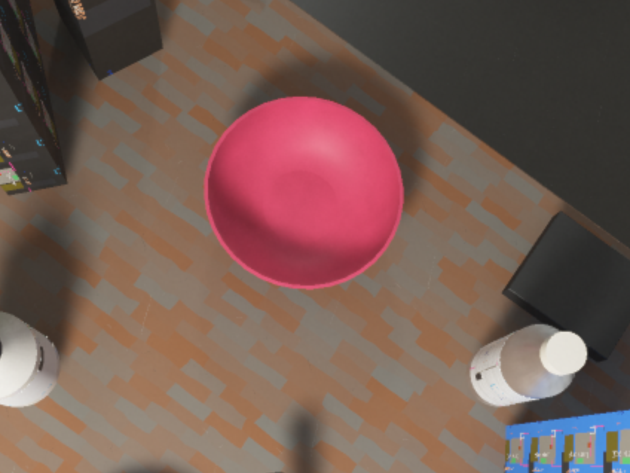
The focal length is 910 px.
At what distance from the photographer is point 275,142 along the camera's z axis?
82.4 centimetres

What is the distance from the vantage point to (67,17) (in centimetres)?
78.6

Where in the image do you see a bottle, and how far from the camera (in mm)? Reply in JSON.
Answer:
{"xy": [2, 360], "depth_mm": 658}

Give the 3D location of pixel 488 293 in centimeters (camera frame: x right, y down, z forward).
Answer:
(15.8, 5.2, 82.4)

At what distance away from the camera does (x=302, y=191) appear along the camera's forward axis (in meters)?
0.83

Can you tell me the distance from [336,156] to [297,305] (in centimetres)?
13.9

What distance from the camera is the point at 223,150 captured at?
0.79 meters

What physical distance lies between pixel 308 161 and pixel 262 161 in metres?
0.04

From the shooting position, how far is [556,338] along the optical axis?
638 millimetres

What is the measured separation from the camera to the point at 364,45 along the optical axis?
1858mm

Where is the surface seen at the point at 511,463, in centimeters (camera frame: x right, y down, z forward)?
(16.9, 19.4, 76.7)

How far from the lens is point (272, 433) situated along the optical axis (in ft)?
2.55

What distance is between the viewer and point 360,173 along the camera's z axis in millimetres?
824
